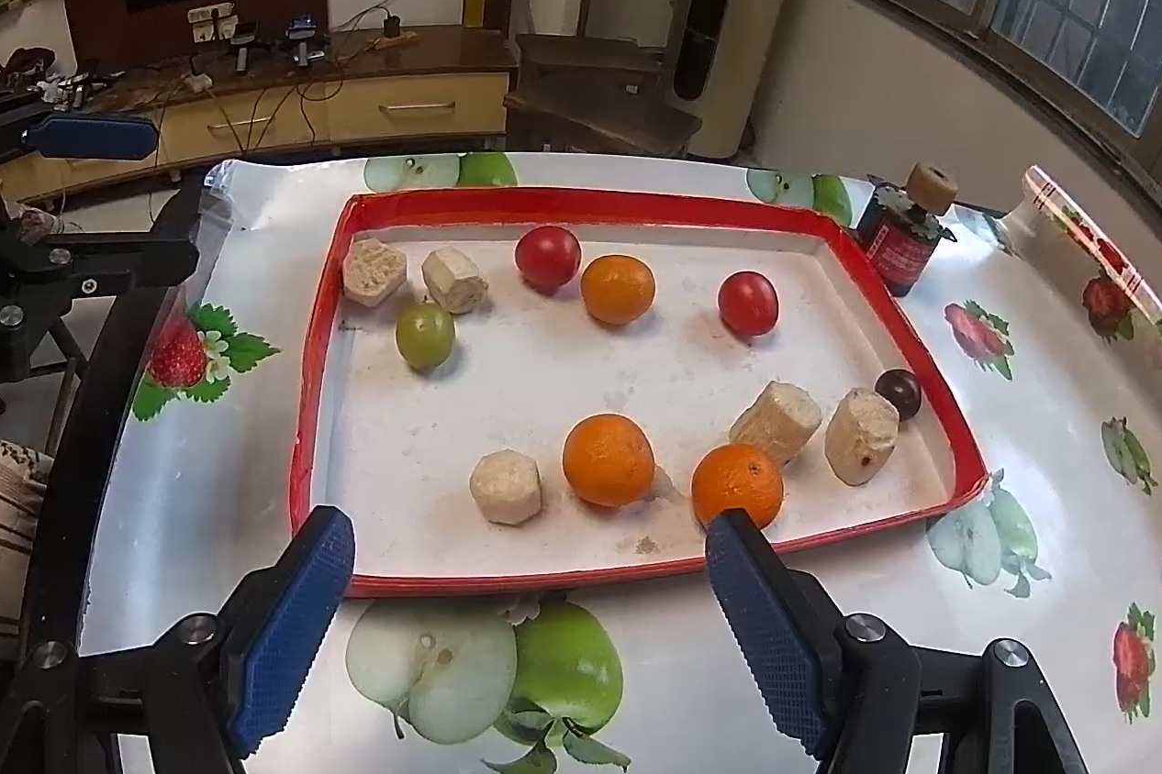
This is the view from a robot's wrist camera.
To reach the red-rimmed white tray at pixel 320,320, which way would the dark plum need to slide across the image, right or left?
Left.
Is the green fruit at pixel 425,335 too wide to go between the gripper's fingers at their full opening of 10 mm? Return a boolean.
True
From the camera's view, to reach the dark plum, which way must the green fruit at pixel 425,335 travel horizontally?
Right.
